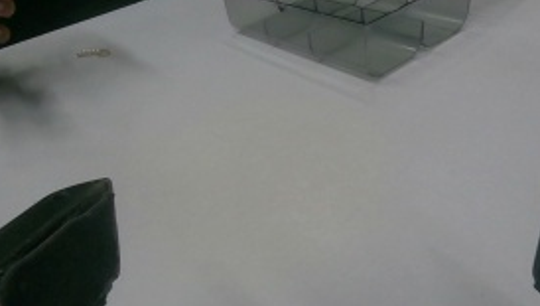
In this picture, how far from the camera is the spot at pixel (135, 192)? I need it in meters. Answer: 0.257
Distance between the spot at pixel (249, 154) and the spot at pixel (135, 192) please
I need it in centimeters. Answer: 7.2
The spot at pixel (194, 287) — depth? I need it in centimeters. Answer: 19.3
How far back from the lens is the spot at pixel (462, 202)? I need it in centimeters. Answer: 20.4
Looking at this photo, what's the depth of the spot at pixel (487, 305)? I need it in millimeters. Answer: 160
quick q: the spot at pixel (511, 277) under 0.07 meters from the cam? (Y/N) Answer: N
